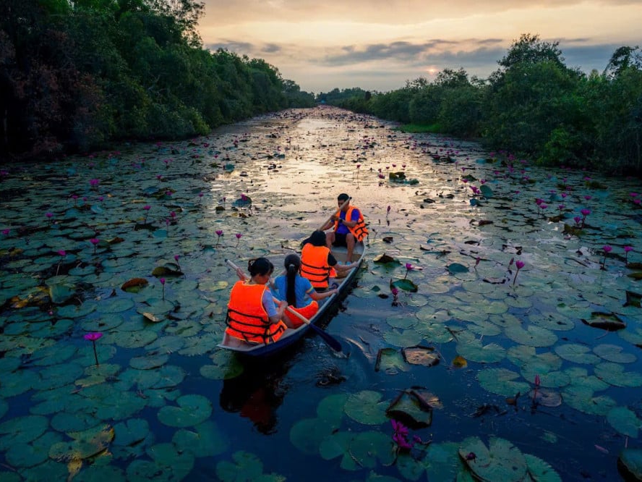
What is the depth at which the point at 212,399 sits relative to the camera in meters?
4.02

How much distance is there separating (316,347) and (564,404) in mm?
2641

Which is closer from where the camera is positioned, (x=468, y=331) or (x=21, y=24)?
(x=468, y=331)

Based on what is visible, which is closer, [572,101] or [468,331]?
[468,331]

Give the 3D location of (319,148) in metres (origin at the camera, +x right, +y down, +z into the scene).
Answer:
(-0.07, -5.51, 24.41)

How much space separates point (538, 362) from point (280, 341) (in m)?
2.90

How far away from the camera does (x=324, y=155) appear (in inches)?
843

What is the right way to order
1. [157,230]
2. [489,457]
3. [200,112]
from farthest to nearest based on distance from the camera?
[200,112]
[157,230]
[489,457]

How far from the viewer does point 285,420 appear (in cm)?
381

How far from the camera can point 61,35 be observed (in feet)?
53.5

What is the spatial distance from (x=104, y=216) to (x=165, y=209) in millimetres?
1425

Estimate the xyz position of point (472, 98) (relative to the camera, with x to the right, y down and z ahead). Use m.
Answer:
(10.97, -10.29, 29.60)

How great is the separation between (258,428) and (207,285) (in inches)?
122

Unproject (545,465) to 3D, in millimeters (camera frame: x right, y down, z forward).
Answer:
(1774, 1774, 3231)

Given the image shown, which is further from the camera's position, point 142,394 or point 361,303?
point 361,303

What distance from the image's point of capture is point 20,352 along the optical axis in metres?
4.53

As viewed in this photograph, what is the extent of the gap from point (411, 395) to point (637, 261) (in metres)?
5.93

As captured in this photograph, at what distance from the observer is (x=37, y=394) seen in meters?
3.93

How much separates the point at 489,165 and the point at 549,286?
517 inches

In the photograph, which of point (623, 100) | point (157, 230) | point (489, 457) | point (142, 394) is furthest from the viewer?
point (623, 100)

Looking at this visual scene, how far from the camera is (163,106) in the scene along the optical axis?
24.7 m

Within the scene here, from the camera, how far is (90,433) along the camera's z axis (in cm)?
348

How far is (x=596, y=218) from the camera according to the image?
984 centimetres
